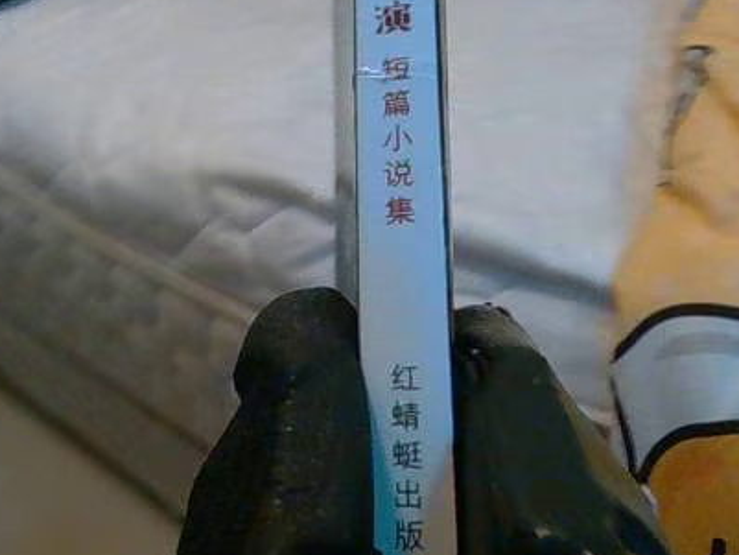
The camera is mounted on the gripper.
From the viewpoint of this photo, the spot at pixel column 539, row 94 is 532 mm away.
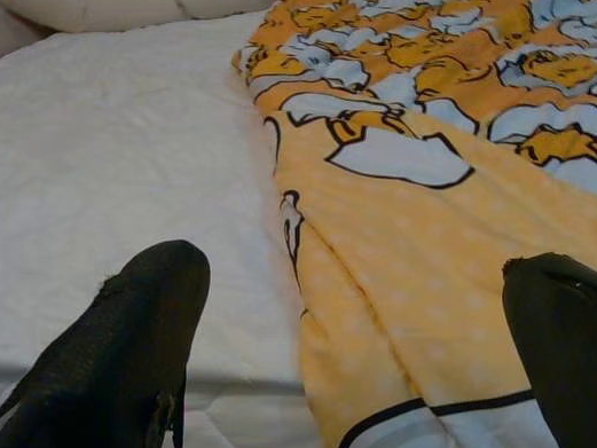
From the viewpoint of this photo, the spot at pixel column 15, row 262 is 492 mm away.
